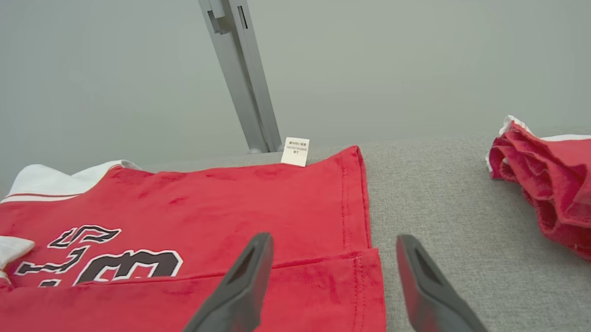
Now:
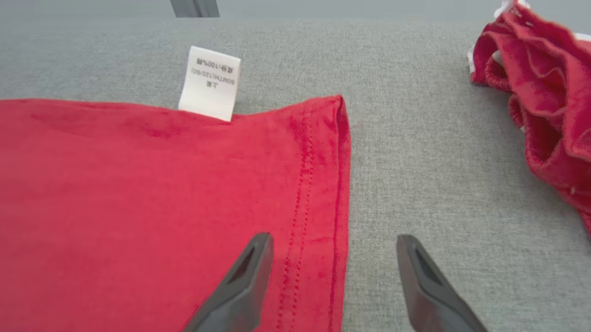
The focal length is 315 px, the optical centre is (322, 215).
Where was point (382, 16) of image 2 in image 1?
[410, 128]
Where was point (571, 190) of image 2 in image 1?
[574, 246]
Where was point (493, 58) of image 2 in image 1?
[504, 162]
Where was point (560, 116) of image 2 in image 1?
[553, 200]
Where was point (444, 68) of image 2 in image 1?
[469, 170]
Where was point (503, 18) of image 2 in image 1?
[505, 135]
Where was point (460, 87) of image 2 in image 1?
[483, 183]
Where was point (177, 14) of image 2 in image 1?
[248, 144]
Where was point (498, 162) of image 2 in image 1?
[522, 233]
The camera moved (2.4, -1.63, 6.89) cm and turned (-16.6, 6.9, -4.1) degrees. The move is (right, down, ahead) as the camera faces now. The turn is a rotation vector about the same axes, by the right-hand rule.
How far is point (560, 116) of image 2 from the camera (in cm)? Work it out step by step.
Same point in image 1: (553, 200)
Lens distortion: too large to triangulate
Estimated depth ≈ 11.2 cm
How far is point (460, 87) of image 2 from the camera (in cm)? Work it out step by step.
Same point in image 1: (483, 183)
Lens distortion: small
With the camera's turn undone = (483, 183) rotated by (16.6, -6.9, 4.1) degrees = (452, 101)
Disparity in y = 101 - 87 = 14 px
Pixels from centre = 101 - 215 = -114 px
Depth = (focal length · move down - pixels from centre · move ahead) / disparity = (315 · (-1.63) - (-114) · 6.89) / 14 = (-513.45 - (-785.46)) / 14 = 272.01 / 14 = 19.4 cm
